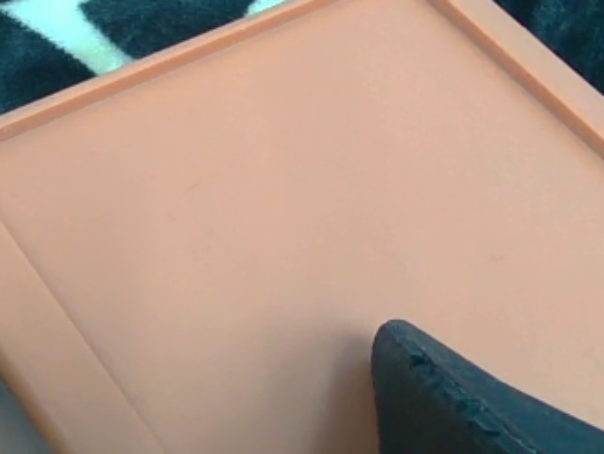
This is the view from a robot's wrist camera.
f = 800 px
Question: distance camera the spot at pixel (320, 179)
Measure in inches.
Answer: About 6.8 inches

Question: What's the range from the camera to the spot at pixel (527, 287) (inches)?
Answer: About 6.8 inches

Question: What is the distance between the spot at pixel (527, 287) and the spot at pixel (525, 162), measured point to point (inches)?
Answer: About 1.3 inches

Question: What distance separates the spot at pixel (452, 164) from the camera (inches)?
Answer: About 7.4 inches

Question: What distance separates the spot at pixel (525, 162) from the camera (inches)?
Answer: About 7.6 inches

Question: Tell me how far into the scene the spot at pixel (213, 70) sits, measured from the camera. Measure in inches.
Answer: About 7.2 inches

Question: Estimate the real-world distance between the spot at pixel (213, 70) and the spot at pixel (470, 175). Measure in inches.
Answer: About 2.5 inches

